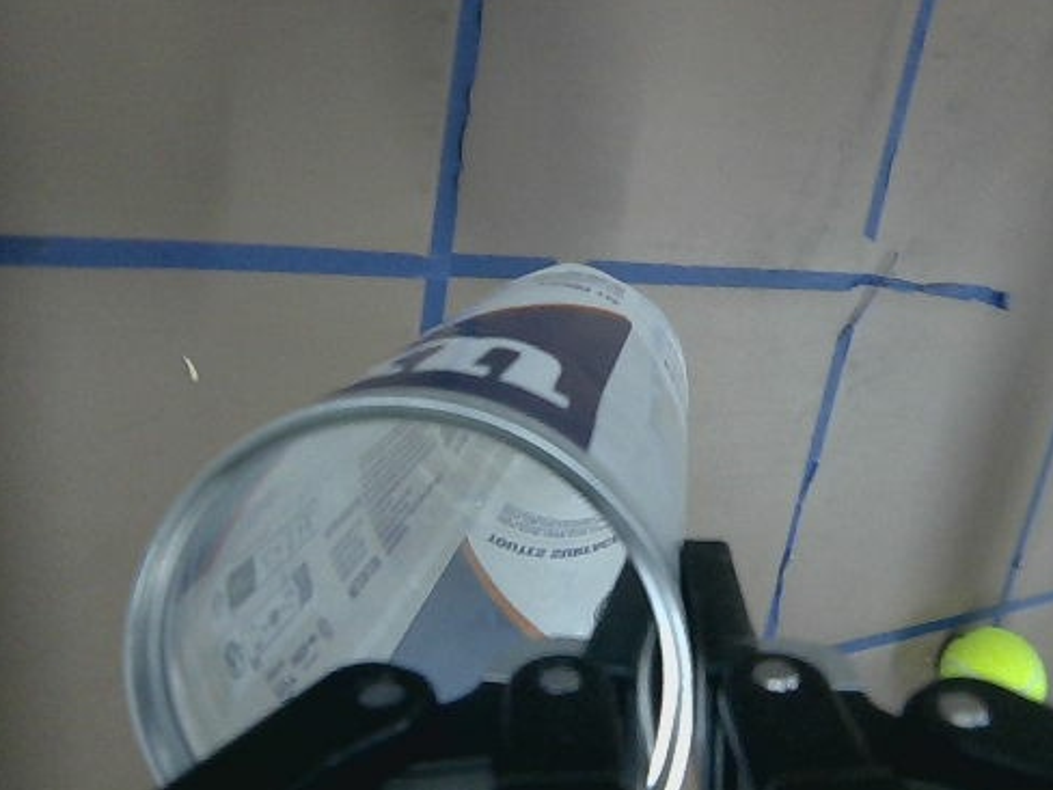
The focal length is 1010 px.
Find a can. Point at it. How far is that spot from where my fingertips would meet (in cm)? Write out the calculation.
Where the fingertips would meet: pixel (668, 598), depth ≈ 15.9 cm
Can: pixel (441, 519), depth ≈ 22.1 cm
Ahead = object depth - fingertip depth = 22.1 - 15.9 = 6.2 cm
Right of the fingertips ≈ -4.5 cm
Down from the fingertips ≈ -0.2 cm
Total distance = sqrt(ahead^2 + right^2 + down^2) = sqrt(6.2^2 + (-4.5)^2 + (-0.2)^2) = 7.7 cm
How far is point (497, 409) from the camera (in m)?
0.15
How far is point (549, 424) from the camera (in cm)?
14.7
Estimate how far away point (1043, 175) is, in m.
0.59
